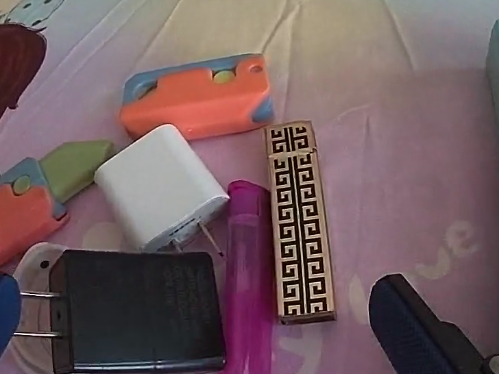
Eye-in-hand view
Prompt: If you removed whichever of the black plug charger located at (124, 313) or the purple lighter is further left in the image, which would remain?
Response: The purple lighter

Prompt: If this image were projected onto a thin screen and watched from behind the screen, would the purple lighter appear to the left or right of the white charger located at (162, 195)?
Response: Left

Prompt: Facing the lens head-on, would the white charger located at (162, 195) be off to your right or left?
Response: Right

